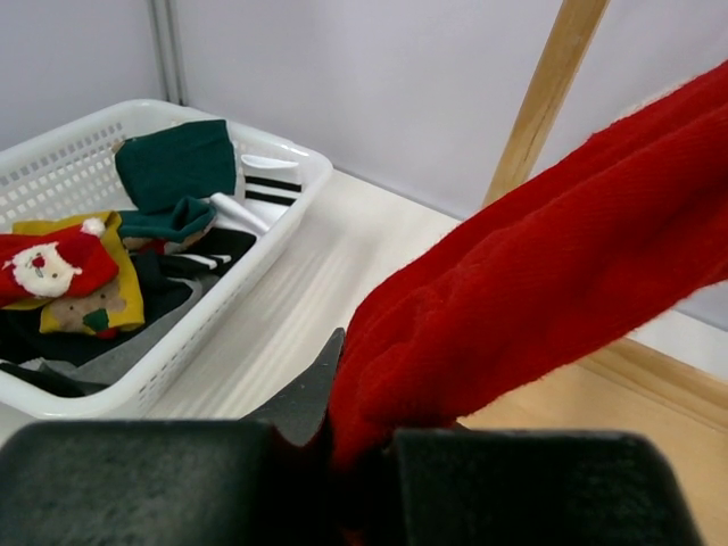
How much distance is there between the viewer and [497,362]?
6.9 cm

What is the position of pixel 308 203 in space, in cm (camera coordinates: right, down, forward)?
(-5.2, -6.9, 41.7)

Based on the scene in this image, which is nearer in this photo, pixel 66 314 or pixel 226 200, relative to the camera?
pixel 66 314

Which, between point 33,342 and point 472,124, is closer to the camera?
point 33,342

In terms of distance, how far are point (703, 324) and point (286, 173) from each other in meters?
0.525

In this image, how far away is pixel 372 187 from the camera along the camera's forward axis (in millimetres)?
642

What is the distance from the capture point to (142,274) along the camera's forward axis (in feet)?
1.209

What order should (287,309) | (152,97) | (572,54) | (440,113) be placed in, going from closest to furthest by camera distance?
(572,54), (287,309), (440,113), (152,97)

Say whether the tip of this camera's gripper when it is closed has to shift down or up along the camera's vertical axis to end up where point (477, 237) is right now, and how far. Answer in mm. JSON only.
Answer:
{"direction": "up", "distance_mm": 28}

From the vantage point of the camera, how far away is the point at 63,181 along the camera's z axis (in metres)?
0.443

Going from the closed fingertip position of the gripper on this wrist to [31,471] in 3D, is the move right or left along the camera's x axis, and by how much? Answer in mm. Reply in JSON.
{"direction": "left", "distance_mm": 20}

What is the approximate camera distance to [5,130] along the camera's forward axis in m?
0.558

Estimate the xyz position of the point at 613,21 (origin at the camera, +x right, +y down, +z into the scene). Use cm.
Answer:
(25.0, -25.6, 44.1)

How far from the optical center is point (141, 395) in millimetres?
306

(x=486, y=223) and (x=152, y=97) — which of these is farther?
(x=152, y=97)

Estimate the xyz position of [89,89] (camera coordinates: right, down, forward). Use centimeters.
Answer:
(-39.4, -26.9, 63.1)

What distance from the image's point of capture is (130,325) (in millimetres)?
351

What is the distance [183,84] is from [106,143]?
328 millimetres

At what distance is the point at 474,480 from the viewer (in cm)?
3.1

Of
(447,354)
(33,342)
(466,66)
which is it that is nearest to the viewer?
(447,354)

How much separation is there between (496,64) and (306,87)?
0.273 meters

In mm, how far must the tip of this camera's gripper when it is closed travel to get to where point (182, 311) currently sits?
240

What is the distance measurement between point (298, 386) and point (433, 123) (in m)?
0.550

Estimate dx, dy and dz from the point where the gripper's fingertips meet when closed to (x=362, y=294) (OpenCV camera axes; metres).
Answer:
(0.002, -0.002, 0.333)

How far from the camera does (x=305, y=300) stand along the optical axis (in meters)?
0.464

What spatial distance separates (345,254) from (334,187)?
143 millimetres

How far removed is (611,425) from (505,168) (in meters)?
0.294
